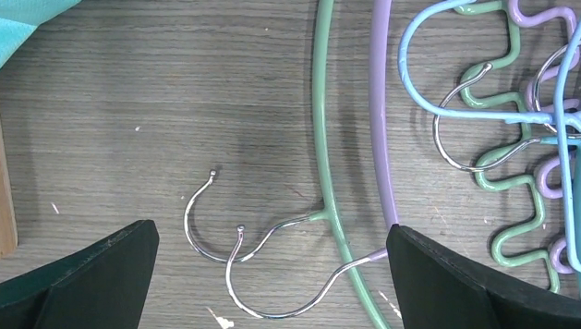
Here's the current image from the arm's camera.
**Question:** I need the actual distance from the point at column 502, row 81 to the point at column 76, row 122, not the on-screen one.
**Answer:** 23.3 centimetres

**Question:** Quick one: depth of the point at column 502, row 81?
**Answer:** 21.7 centimetres

**Question:** Which sits further from the lens, the point at column 504, row 327 or the point at column 393, row 132?
**Answer:** The point at column 393, row 132

**Question:** The point at column 76, row 122 is how far from the camera?
**Answer:** 21.8 centimetres

**Question:** The point at column 551, row 79 is how far from the camera?
**Answer:** 21.7 centimetres

